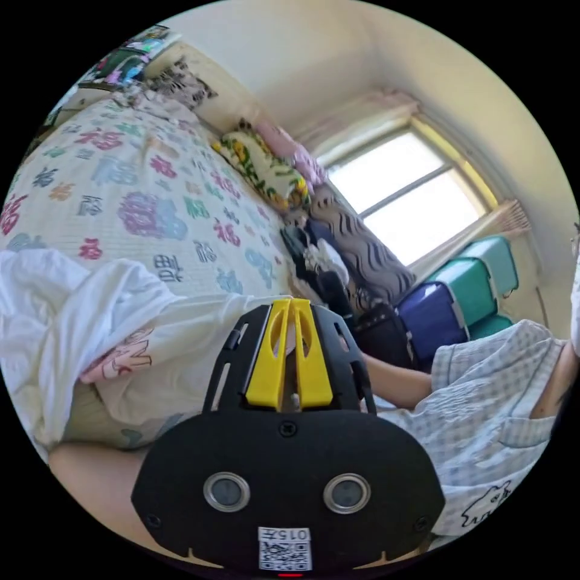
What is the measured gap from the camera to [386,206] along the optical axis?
2119mm

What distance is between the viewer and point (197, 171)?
2.712 ft

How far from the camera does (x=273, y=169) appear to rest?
5.044 feet

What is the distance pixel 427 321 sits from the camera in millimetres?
1109

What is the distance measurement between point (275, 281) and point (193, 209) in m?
0.578

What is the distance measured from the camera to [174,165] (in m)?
0.653

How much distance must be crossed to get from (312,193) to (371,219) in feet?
3.177

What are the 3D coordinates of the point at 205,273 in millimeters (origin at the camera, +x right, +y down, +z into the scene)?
(-314, -77, 560)

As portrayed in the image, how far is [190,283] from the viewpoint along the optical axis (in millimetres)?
487

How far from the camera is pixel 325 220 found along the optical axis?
184.3 centimetres

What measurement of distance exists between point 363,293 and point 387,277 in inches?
12.49

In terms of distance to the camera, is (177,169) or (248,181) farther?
(248,181)

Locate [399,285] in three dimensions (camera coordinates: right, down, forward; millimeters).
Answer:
(1111, -104, 1556)

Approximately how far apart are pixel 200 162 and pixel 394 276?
2.036 m

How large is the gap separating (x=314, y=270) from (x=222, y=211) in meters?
0.678

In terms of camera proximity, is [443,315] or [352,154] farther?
[352,154]

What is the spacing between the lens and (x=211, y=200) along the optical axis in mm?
810

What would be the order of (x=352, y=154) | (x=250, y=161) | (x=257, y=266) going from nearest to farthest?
(x=257, y=266), (x=250, y=161), (x=352, y=154)

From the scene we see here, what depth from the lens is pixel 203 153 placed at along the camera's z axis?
105.5cm

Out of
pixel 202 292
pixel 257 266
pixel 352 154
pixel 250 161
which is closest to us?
pixel 202 292

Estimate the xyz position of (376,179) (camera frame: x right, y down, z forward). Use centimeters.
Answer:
(135.2, -187.3, 217.0)

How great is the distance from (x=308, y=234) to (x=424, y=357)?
4.898 ft

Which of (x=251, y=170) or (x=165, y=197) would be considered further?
(x=251, y=170)
